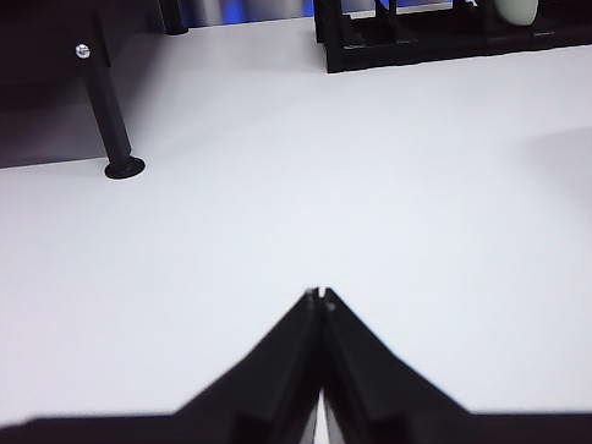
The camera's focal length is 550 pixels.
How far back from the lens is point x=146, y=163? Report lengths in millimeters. about 423mm
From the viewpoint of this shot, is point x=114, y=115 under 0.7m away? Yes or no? yes
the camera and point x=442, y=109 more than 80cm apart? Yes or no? no
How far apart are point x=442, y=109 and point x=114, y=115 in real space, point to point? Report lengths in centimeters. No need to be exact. about 26cm
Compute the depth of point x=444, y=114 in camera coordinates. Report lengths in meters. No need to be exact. about 0.45m
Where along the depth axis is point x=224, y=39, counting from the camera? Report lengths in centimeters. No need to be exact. about 67cm
